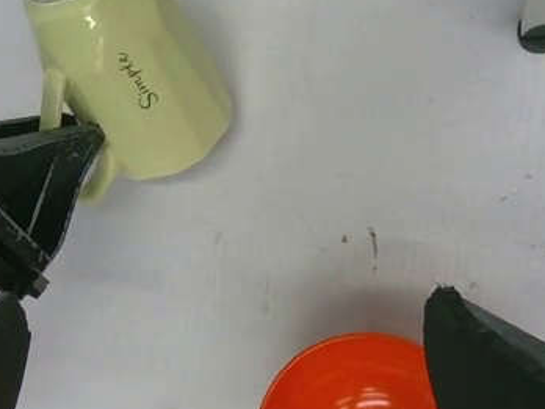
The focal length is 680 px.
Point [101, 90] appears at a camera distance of 33.4 centimeters.
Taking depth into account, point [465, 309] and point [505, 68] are 27.1 centimeters apart.
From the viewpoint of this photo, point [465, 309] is 12.9 centimeters away.
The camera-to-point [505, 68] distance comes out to 36.9 centimeters.
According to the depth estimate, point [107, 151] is 35.9 centimeters from the camera.
